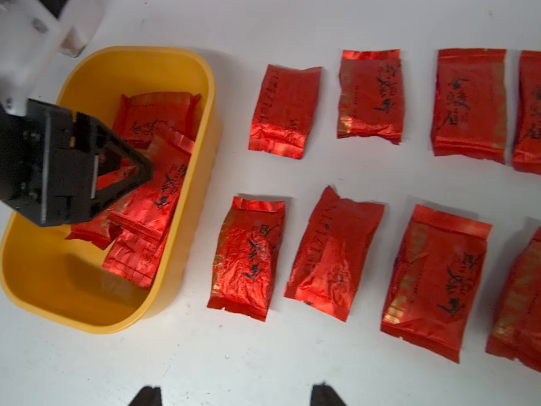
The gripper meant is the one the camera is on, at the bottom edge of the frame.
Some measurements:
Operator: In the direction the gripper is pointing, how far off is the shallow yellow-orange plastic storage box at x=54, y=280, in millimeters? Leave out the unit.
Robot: 177
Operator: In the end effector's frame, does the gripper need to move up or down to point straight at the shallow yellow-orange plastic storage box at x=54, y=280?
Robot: down
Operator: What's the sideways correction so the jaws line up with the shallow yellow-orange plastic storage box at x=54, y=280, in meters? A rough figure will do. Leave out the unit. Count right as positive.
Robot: -0.18
